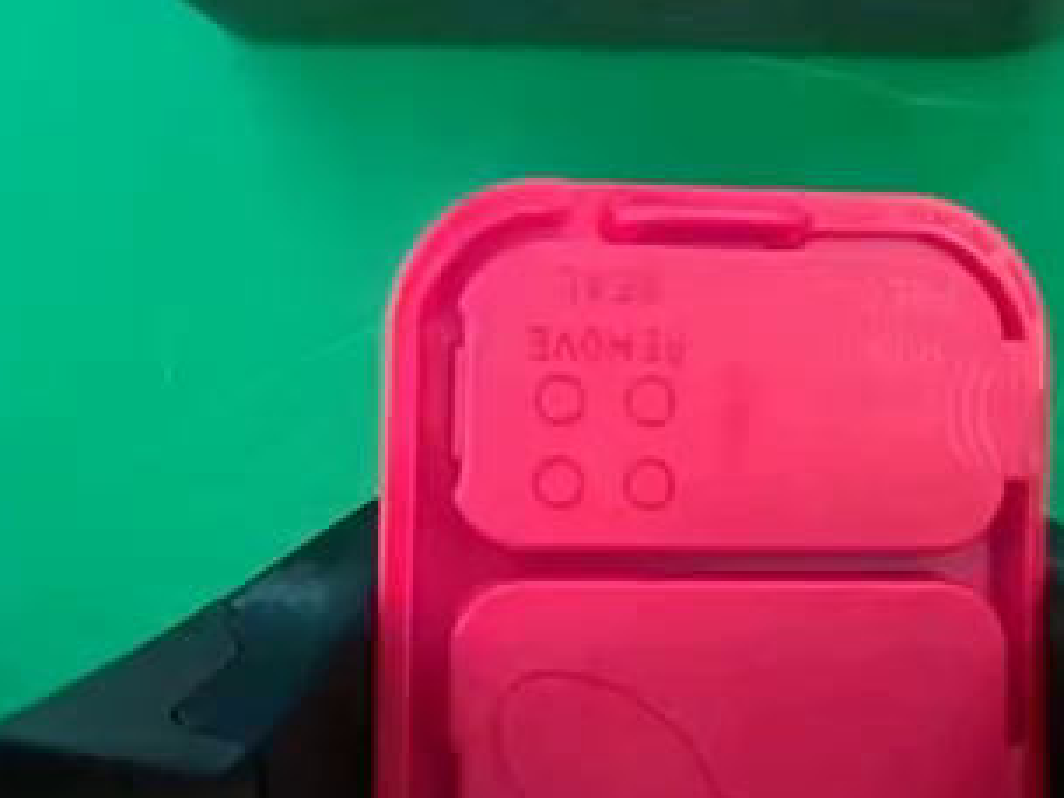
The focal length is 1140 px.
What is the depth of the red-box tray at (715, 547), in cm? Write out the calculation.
Real span ≈ 4.7 cm
Opposite edges: (383, 566), (1041, 566)
Span in pixels = 1041 − 383 = 658 px
Distance from the camera = focal length × real span ÷ span in pixels = 1140 × 4.7 ÷ 658 = 8.1 cm
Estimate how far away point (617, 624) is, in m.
0.07
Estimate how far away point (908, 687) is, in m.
0.07
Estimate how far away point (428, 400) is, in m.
0.08
